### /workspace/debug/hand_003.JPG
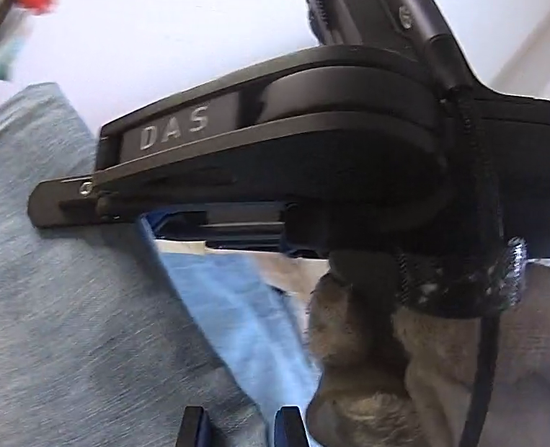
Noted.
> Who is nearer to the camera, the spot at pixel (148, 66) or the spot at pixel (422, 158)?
spot at pixel (422, 158)
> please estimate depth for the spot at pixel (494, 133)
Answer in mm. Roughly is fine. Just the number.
77
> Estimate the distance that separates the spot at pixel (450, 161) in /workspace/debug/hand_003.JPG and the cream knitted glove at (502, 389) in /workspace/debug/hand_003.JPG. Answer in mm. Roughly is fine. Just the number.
54
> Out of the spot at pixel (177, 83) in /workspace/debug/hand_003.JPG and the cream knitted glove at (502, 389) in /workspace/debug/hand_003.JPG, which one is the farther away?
spot at pixel (177, 83) in /workspace/debug/hand_003.JPG
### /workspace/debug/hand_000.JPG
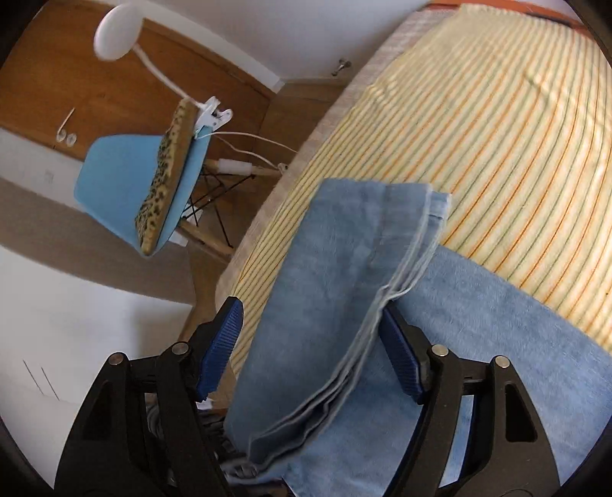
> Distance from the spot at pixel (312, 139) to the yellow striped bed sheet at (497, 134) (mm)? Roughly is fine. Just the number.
204
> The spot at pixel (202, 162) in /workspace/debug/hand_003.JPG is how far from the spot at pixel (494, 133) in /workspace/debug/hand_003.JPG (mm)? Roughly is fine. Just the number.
55
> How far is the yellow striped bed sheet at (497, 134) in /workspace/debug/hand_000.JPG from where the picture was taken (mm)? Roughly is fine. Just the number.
115
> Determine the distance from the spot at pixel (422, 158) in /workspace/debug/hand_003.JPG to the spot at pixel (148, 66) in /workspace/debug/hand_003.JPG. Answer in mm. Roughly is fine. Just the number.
577
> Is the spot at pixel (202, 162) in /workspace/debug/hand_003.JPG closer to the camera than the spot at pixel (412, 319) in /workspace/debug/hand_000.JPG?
yes
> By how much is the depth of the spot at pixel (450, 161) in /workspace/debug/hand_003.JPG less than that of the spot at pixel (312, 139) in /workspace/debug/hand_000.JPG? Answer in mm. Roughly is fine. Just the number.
190
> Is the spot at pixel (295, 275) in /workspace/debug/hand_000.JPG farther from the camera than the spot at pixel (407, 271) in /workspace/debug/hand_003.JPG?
yes
